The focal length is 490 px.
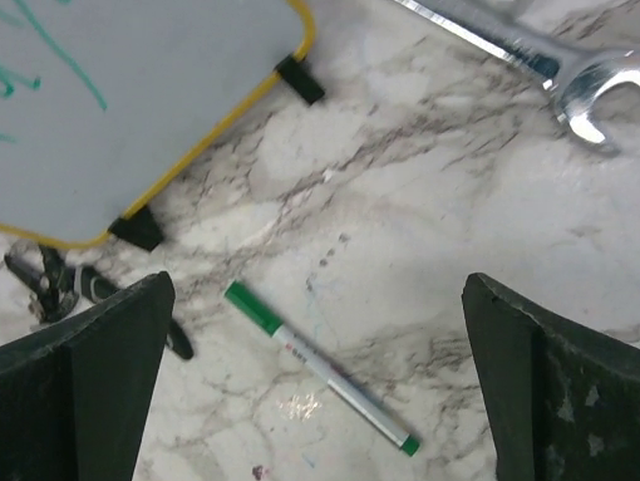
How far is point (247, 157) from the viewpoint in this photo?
0.990ft

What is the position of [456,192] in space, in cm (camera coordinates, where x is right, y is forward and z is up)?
(7.2, 25.6, 2.5)

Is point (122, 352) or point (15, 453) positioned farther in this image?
point (122, 352)

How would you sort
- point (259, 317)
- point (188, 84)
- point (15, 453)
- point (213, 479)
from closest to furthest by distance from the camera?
point (15, 453) < point (188, 84) < point (259, 317) < point (213, 479)

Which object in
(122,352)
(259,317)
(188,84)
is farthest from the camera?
(259,317)

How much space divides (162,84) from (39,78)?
54 mm

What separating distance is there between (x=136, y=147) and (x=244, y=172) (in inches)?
2.50

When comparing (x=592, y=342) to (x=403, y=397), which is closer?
(x=592, y=342)

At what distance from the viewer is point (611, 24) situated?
22.5 centimetres

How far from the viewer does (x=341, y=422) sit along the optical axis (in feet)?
0.934

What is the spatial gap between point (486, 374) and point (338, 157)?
0.178m

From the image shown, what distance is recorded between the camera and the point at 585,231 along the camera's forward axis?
0.233 metres

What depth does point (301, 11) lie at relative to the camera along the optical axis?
0.243 meters

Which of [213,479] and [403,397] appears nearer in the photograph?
[403,397]

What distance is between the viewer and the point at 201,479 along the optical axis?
323 millimetres

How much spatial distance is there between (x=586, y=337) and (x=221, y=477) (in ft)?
0.921

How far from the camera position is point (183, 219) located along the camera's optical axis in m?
0.321

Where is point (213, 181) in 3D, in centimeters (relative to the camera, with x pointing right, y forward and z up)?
(-6.7, 31.1, 3.7)

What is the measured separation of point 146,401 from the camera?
134 millimetres

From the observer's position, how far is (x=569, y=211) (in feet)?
0.773

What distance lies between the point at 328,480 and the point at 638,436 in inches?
10.13

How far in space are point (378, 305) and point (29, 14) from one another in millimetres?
213

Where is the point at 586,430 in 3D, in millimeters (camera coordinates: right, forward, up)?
(41, 75, -29)
